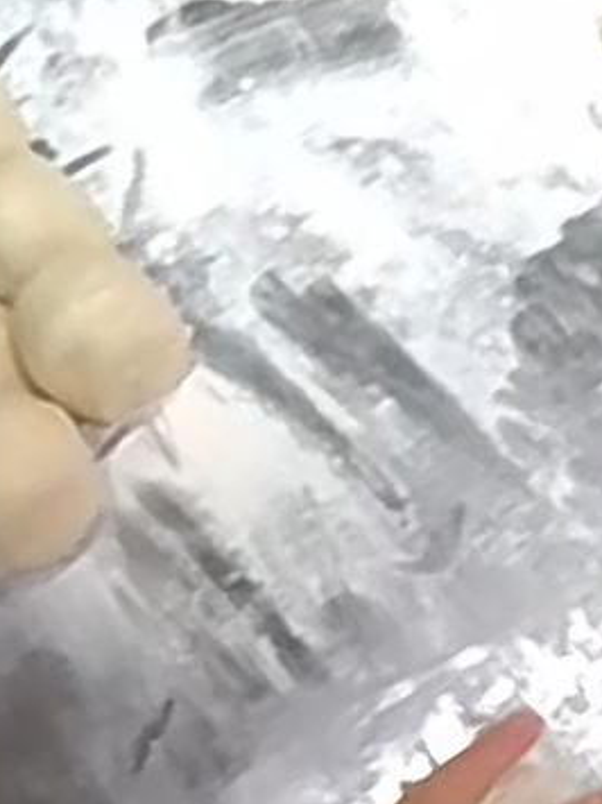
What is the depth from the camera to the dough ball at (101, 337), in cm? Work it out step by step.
Edge pixels: (33, 273), (161, 401)
Physical span across the line of sight ≈ 6.4 cm
Span in the image = √((161 − 33)² + (401 − 273)²) = 181 px
Focal length ≈ 1580 px
Distance = focal length × physical span / span in the image = 1580 × 6.4 / 181 = 55.9 cm
